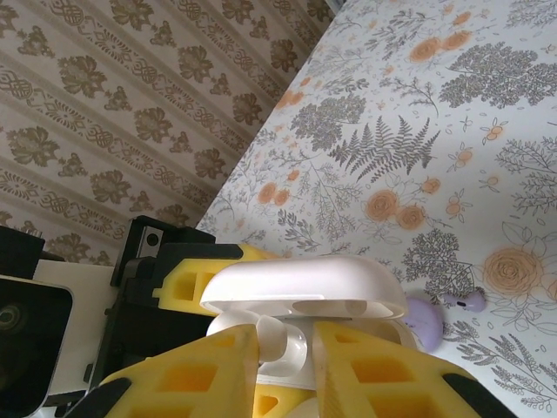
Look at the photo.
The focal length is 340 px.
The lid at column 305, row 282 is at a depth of 8.4 centimeters.
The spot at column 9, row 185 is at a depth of 55.3 centimeters.
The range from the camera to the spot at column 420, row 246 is 33.4 centimeters.
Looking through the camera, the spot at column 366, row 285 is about 7.8 centimeters away.
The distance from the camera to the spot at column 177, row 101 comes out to 65.1 centimeters.
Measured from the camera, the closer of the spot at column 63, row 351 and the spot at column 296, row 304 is the spot at column 296, row 304.
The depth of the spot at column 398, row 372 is 7.0 centimeters.
